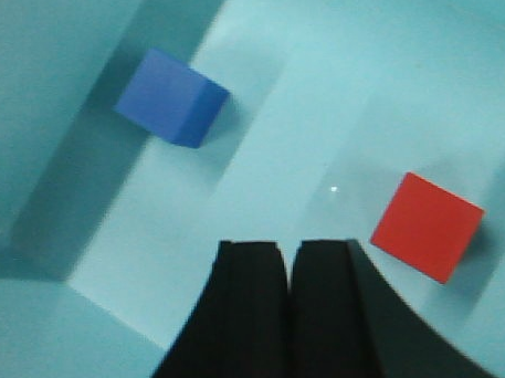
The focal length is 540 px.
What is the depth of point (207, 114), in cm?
28.9
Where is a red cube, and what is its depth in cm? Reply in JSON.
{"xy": [428, 224], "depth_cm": 22.7}
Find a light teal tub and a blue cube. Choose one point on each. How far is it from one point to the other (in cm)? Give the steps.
Light teal tub: pixel (410, 60), depth ≈ 28.7 cm
Blue cube: pixel (171, 97), depth ≈ 27.2 cm
Offset across the image ≈ 12.4 cm
Depth offset = 28.7 − 27.2 = 1.5 cm
Distance = √(offset across the image² + depth offset²) = √(12.4² + 1.5²) = 12.5 cm
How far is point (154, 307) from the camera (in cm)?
29.0
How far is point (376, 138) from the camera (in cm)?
28.4
